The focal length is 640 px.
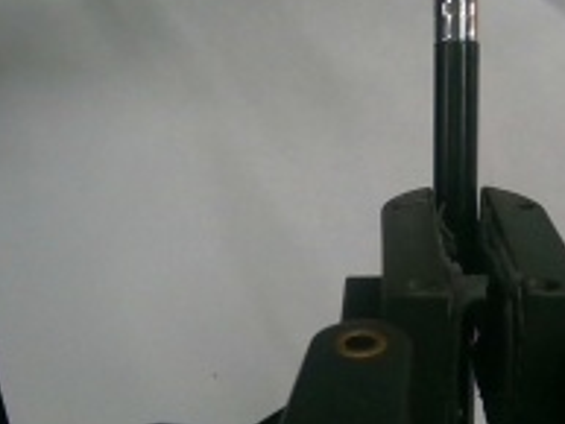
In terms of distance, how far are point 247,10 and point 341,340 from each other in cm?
27.0

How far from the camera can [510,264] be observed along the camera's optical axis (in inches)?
3.11

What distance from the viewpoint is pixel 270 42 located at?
0.986 feet

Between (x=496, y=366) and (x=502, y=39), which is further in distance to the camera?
(x=502, y=39)

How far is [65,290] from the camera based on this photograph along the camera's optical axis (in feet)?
0.802

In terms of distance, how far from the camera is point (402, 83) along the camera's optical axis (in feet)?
0.891

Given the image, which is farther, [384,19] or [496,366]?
[384,19]

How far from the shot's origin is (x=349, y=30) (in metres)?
0.296

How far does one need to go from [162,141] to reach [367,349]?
0.219m

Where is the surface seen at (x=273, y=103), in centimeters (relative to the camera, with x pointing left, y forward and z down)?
(0.3, 27.9, -4.6)

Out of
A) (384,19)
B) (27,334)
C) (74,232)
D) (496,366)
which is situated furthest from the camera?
(384,19)

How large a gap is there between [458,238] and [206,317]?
0.147 meters

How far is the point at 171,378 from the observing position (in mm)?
217

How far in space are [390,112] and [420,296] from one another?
19.8cm

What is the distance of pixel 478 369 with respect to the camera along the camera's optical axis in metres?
0.085

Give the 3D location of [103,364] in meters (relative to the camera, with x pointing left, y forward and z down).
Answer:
(0.058, 0.225, 0.051)

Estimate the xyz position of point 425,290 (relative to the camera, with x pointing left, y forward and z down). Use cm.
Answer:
(-1.8, 7.6, 1.0)

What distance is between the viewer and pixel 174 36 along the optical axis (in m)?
0.314

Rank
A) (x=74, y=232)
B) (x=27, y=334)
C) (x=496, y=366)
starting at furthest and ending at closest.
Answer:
(x=74, y=232), (x=27, y=334), (x=496, y=366)

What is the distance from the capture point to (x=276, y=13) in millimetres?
312

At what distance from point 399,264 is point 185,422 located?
14.6cm

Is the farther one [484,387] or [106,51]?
[106,51]

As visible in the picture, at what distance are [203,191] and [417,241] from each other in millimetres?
178
